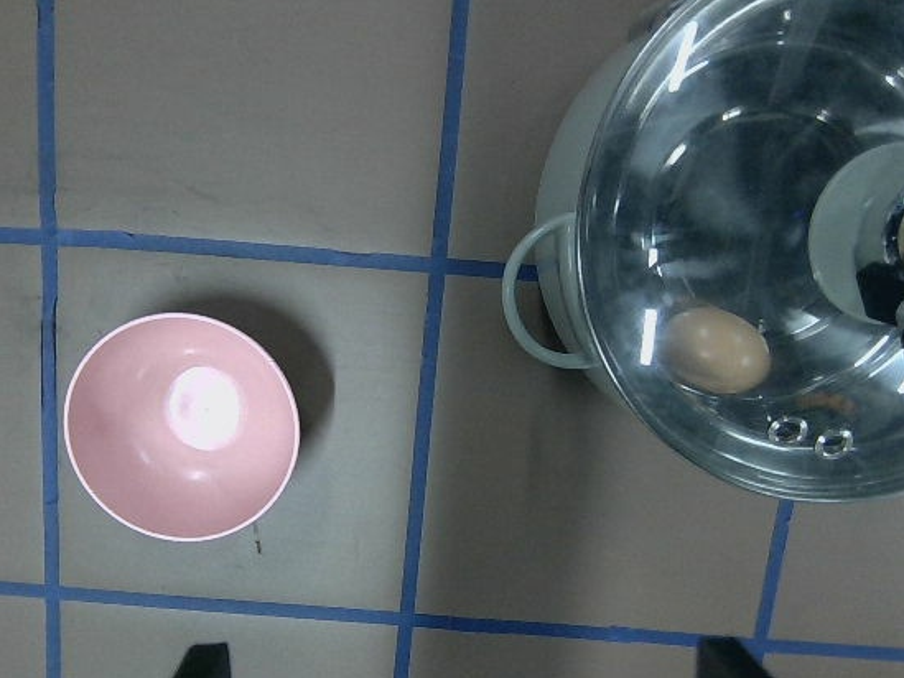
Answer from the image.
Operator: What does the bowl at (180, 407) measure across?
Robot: 5.3 inches
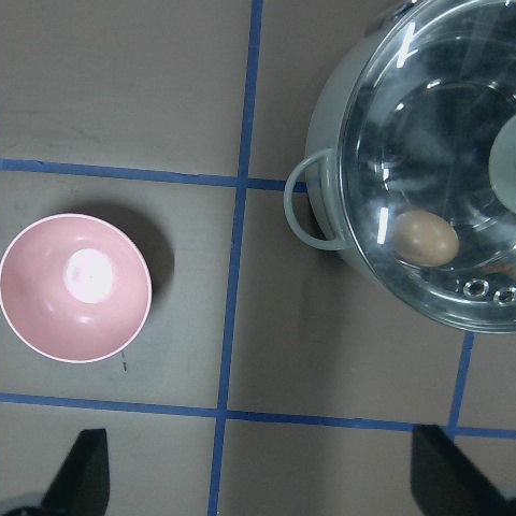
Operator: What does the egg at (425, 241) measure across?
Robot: 2.1 inches
